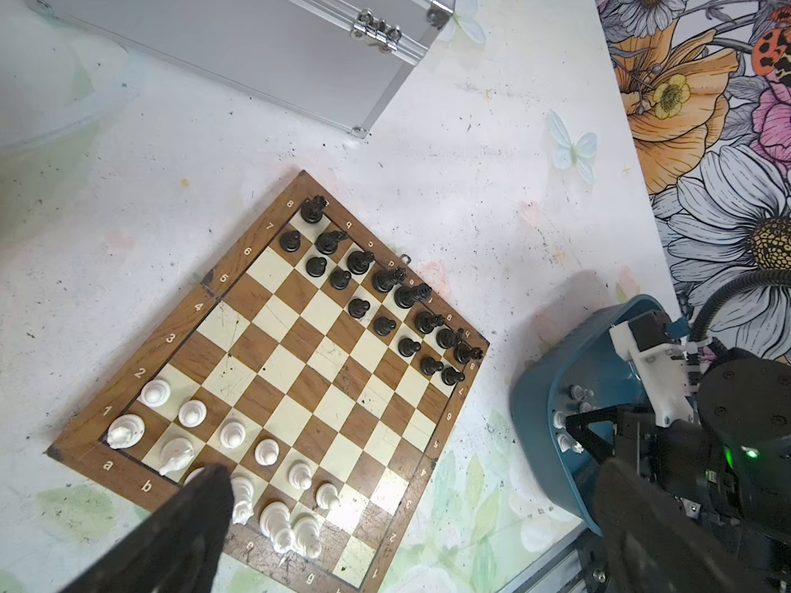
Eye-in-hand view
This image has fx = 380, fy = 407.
Question: quick check: the board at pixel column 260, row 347 left or right of the tool tip
Return JSON.
Answer: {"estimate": "left"}

Question: What's the offset between my fingertips and the silver case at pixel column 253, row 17, per axis of my own frame? Use inches. Round it. Return JSON. Count right and up and forward as positive.
Answer: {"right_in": -4, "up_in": 5, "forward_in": 9}

Question: Tell me which way, left or right, the TCP should go for the black pawn at pixel column 316, row 264. Return JSON.
Answer: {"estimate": "left"}

Question: From this vantage point, how far off is the black pawn at pixel column 316, row 264? Use inches. Round it. Return JSON.
Answer: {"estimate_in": 12}

